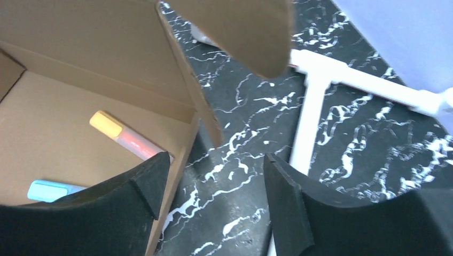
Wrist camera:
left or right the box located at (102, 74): Left
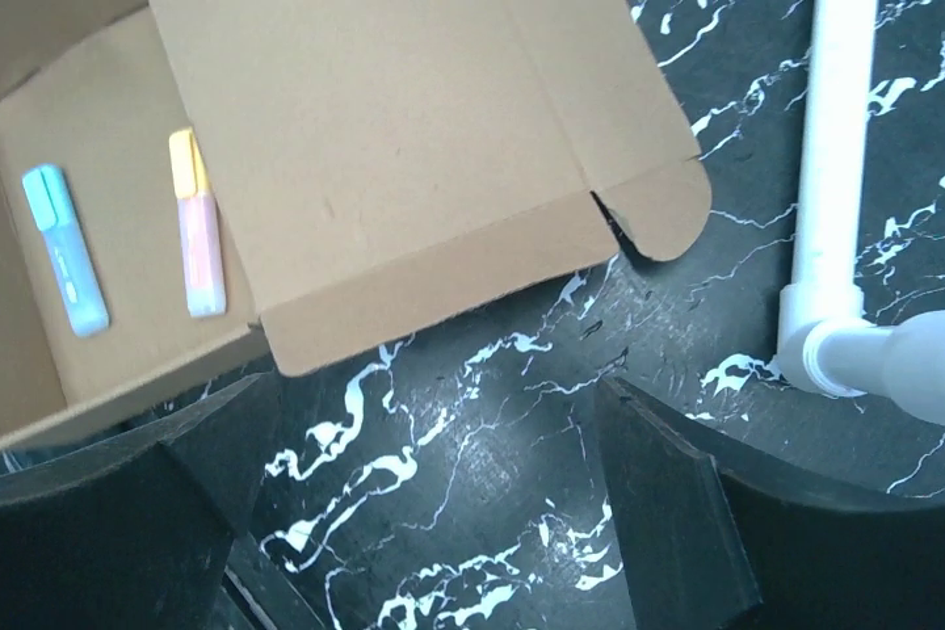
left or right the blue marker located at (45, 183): Left
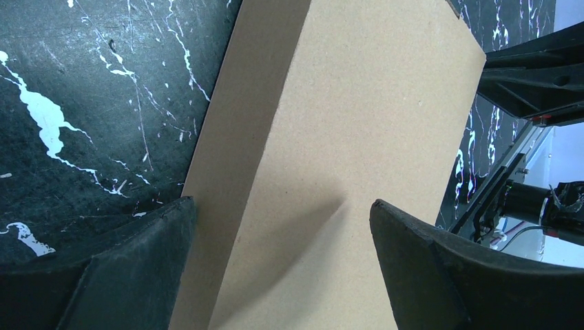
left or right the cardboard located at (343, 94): Right
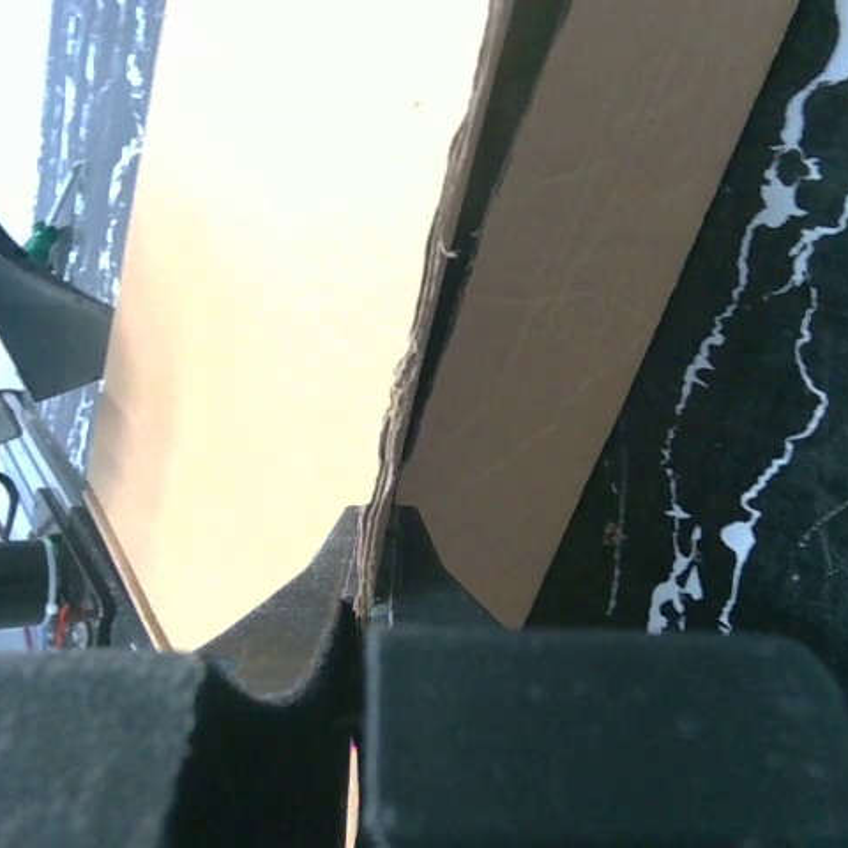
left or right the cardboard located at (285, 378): Left
